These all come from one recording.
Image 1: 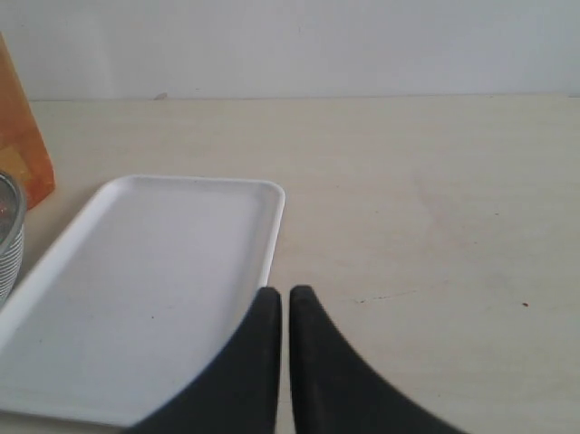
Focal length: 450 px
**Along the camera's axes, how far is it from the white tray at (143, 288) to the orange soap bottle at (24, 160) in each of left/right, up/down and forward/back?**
0.134 meters to the left, 0.112 meters up, 0.063 meters forward.

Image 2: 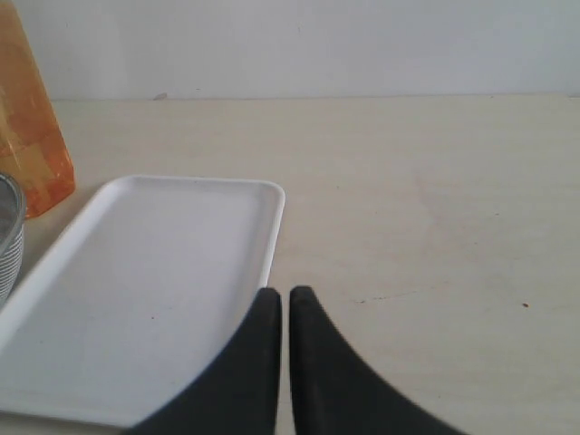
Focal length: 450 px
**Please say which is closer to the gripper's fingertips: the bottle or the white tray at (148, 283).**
The white tray.

